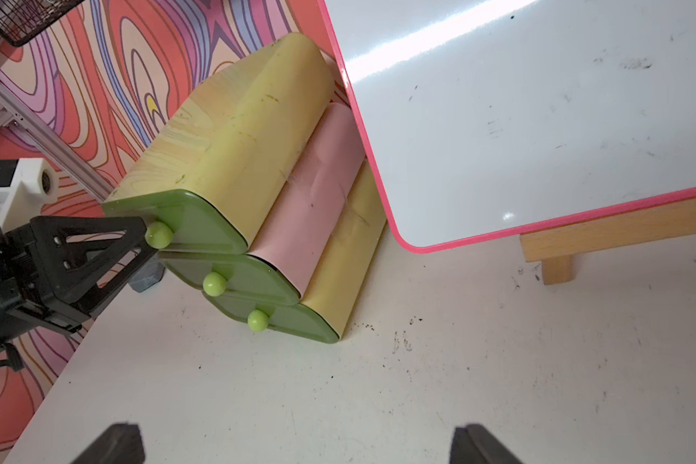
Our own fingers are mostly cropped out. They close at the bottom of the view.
Centering the tool tip on the light-green knob at (x=213, y=282) calls for a sideways translation of 9.3 centimeters to the left.
From where the picture was taken, the light-green knob at (x=213, y=282) is about 37.4 centimeters away.
